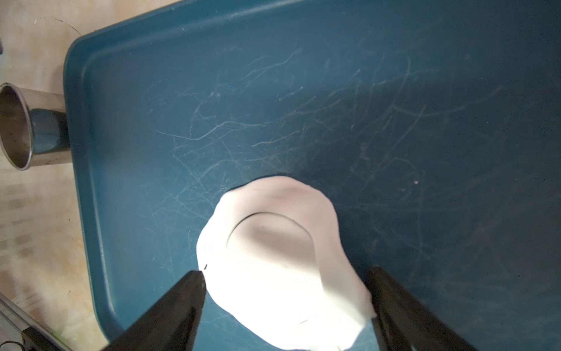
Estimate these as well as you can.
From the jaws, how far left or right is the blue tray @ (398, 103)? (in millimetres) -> right 50 mm
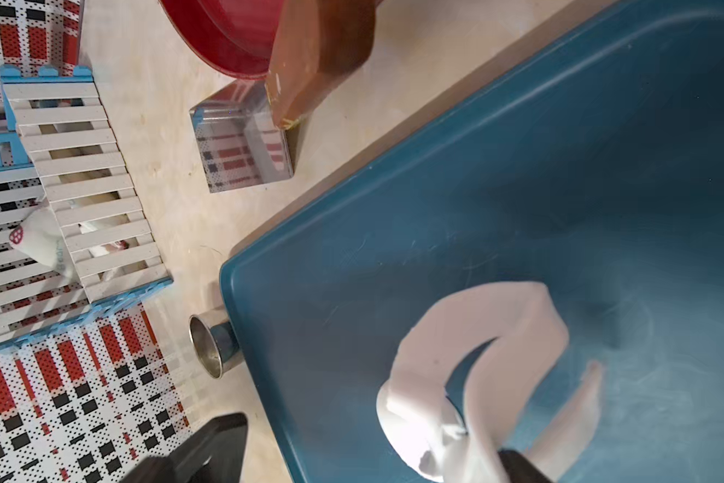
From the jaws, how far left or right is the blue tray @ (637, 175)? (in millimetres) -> right 102 mm
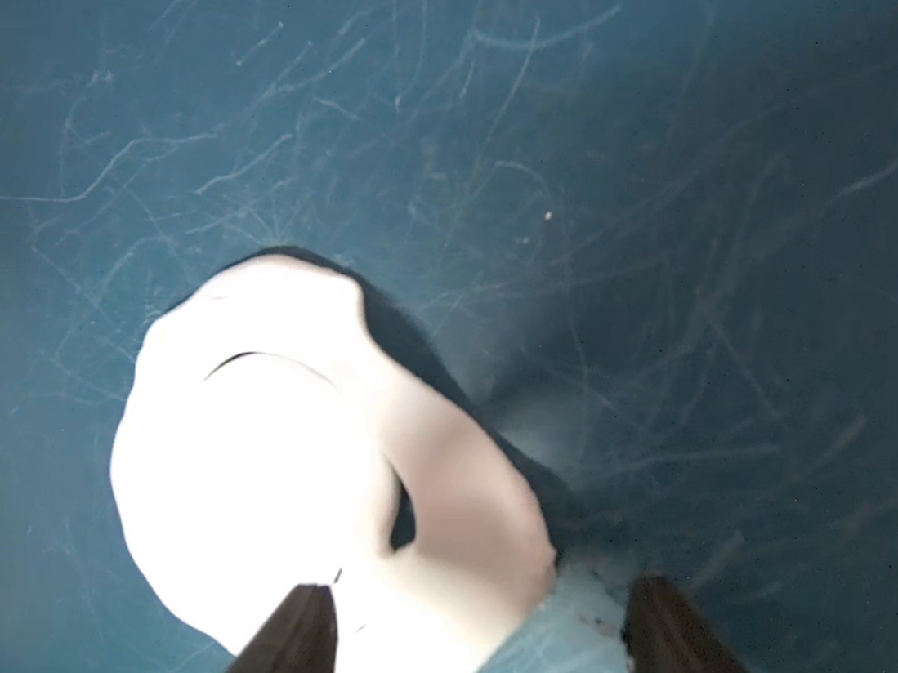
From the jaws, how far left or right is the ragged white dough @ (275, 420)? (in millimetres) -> left 46 mm
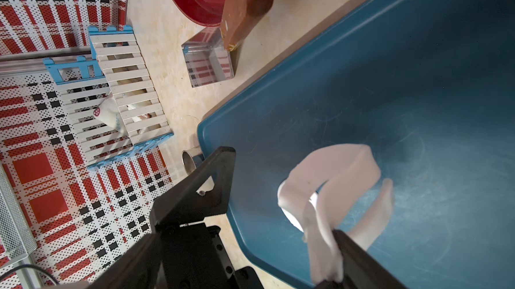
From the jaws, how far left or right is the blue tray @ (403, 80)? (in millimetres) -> right 106 mm
